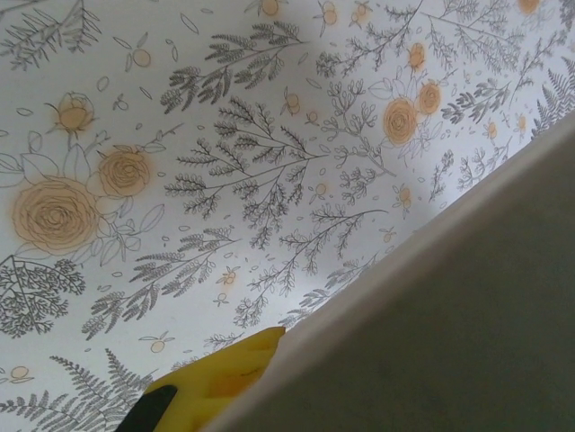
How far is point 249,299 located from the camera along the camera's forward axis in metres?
0.260

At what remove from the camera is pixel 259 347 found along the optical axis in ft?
0.263

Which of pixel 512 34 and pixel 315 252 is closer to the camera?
pixel 315 252

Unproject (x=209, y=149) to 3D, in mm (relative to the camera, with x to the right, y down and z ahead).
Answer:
(-52, -43, 224)

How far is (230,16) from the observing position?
21.4cm

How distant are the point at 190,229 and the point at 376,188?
16.2 centimetres

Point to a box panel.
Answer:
(440, 332)

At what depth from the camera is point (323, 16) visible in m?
0.246

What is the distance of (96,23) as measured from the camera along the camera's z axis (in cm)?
18.1

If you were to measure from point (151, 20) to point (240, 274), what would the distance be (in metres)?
0.168

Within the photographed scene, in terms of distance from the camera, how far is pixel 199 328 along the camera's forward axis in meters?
0.244

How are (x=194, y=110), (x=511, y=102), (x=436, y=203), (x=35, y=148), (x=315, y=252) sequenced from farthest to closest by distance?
(x=511, y=102) → (x=436, y=203) → (x=315, y=252) → (x=194, y=110) → (x=35, y=148)

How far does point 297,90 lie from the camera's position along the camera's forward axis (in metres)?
0.247

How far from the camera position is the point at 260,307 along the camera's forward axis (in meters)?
0.266

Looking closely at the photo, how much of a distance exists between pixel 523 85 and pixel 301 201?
305 millimetres

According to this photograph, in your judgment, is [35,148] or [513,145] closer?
[35,148]

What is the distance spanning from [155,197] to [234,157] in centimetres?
5.7

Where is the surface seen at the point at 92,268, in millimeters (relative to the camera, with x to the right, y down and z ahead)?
(-115, 30, 203)
